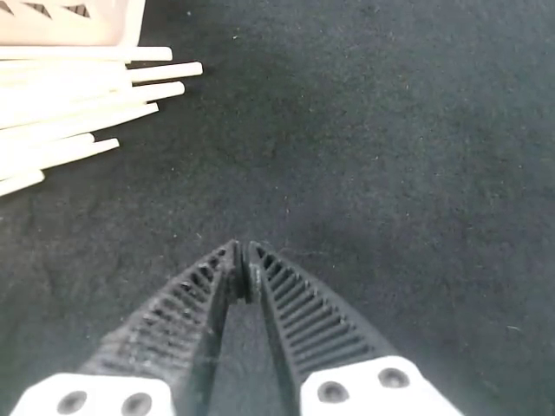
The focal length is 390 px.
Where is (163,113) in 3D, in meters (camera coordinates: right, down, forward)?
(-0.053, -0.044, 0.192)

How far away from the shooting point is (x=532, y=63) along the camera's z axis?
0.693 feet

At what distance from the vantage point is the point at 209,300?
10.7cm

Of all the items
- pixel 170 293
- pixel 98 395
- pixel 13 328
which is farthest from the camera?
pixel 13 328

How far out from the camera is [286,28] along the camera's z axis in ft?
0.692

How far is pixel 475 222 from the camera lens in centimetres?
18.4

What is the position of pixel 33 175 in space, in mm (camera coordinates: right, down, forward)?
(-108, -12, 177)

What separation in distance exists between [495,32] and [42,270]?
0.256m

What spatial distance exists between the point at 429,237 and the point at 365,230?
0.097 ft

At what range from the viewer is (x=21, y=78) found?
0.177m

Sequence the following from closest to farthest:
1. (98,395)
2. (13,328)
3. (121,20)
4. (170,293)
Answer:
(98,395)
(170,293)
(13,328)
(121,20)

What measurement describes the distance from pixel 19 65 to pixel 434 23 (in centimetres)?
20.9

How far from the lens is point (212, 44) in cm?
20.5

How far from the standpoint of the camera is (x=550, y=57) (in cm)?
21.3

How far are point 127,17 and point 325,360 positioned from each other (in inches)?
7.45

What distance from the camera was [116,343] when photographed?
3.57 inches

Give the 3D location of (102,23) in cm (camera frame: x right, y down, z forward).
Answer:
(-7.7, -8.1, 17.8)

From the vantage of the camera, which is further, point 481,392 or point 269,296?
point 481,392

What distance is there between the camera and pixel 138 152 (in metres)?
0.185

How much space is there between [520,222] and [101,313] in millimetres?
191

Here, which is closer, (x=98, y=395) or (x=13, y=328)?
(x=98, y=395)

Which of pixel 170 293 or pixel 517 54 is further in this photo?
pixel 517 54

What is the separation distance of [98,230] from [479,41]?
0.217 metres
